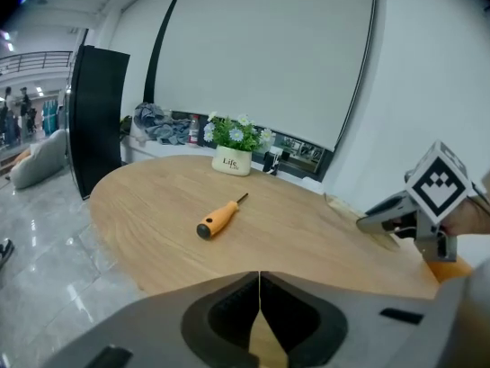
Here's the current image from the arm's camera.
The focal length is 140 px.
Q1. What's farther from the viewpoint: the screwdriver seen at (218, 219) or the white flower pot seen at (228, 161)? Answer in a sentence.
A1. Comparing the white flower pot seen at (228, 161) and the screwdriver seen at (218, 219), the more distant object is the white flower pot.

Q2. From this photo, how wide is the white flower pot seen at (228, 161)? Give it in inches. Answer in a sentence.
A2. The true width of the white flower pot seen at (228, 161) is 2.7 inches.

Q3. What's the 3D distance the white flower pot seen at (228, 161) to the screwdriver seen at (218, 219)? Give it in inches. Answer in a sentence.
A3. The Euclidean distance from the white flower pot seen at (228, 161) to the screwdriver seen at (218, 219) measures 9.9 inches.

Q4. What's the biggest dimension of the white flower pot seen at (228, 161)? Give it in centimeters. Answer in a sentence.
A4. End to end, the white flower pot seen at (228, 161) spans about 11.3 centimeters.

